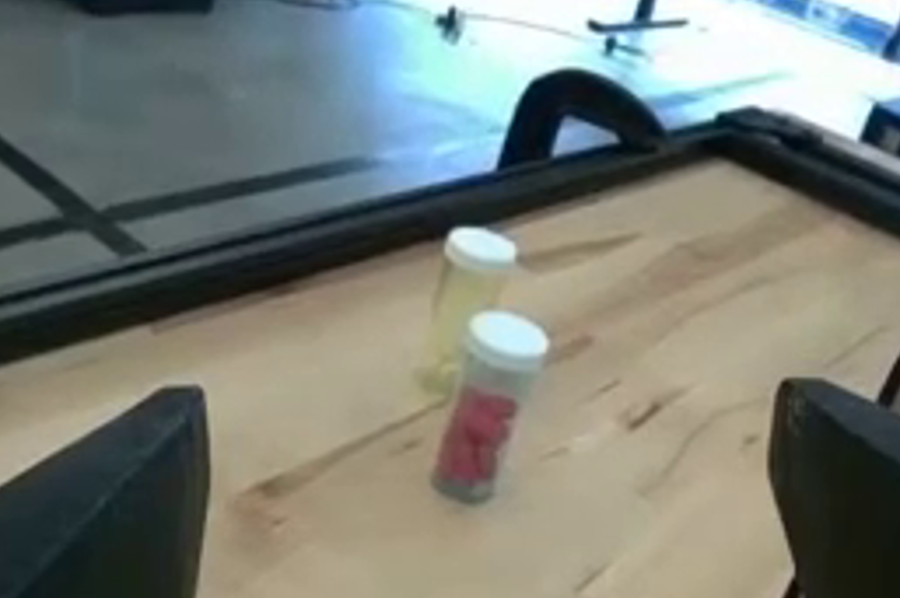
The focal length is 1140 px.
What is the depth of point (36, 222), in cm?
210.4
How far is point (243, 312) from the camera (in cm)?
46.4
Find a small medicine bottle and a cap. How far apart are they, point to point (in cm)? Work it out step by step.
Small medicine bottle: at (481, 250), depth ≈ 42.4 cm
Cap: at (502, 333), depth ≈ 37.0 cm
Gap in the image plane ≈ 2.7 cm
Depth gap = 42.4 − 37.0 = 5.4 cm
Straight-line distance = √(gap in the image plane² + depth gap²) = √(2.7² + 5.4²) = 6.0 cm
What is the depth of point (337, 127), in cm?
281.2
